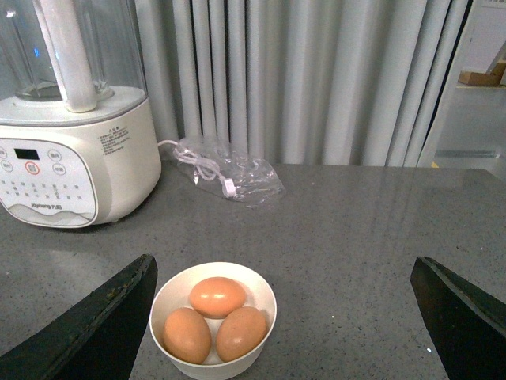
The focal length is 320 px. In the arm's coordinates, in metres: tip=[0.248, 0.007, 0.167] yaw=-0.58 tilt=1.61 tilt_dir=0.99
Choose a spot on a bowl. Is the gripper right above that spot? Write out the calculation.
Bowl: at (172, 294)
Where the gripper would land: below the picture
Error right in the picture ≈ -0.095 m
Error up in the picture ≈ 0.158 m
Picture right, in the arm's axes = (cos(yaw), sin(yaw)) = (cos(-0.58), sin(-0.58)) = (0.836, -0.548)
Picture up, in the arm's axes = (-sin(yaw), cos(yaw)) = (0.548, 0.836)
Move = error right · picture right + error up · picture up = -0.095 · (0.836, -0.548) + 0.158 · (0.548, 0.836) = (0.007, 0.184) m
Target = tip + move = (0.248, 0.007) + (0.007, 0.184) = (0.255, 0.191) m
Length of the move = √(0.007² + 0.184²) = 0.184 m
Lined up (within 0.02 m)? 0.184 ≥ 0.02, so no
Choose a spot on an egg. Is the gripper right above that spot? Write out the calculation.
Egg: at (186, 332)
Where the gripper would land: below the picture
Error right in the picture ≈ -0.072 m
Error up in the picture ≈ 0.111 m
Picture right, in the arm's axes = (cos(yaw), sin(yaw)) = (cos(-0.58), sin(-0.58)) = (0.836, -0.548)
Picture up, in the arm's axes = (-sin(yaw), cos(yaw)) = (0.548, 0.836)
Move = error right · picture right + error up · picture up = -0.072 · (0.836, -0.548) + 0.111 · (0.548, 0.836) = (0.001, 0.132) m
Target = tip + move = (0.248, 0.007) + (0.001, 0.132) = (0.249, 0.139) m
Length of the move = √(0.001² + 0.132²) = 0.132 m
Lined up (within 0.02 m)? 0.132 ≥ 0.02, so no
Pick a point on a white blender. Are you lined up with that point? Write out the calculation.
White blender: at (80, 157)
Where the gripper would land: below the picture
Error right in the picture ≈ -0.225 m
Error up in the picture ≈ 0.285 m
Picture right, in the arm's axes = (cos(yaw), sin(yaw)) = (cos(-0.58), sin(-0.58)) = (0.836, -0.548)
Picture up, in the arm's axes = (-sin(yaw), cos(yaw)) = (0.548, 0.836)
Move = error right · picture right + error up · picture up = -0.225 · (0.836, -0.548) + 0.285 · (0.548, 0.836) = (-0.032, 0.362) m
Target = tip + move = (0.248, 0.007) + (-0.032, 0.362) = (0.216, 0.369) m
Length of the move = √((-0.032)² + 0.362²) = 0.363 m
Lined up (within 0.02 m)? 0.363 ≥ 0.02, so no
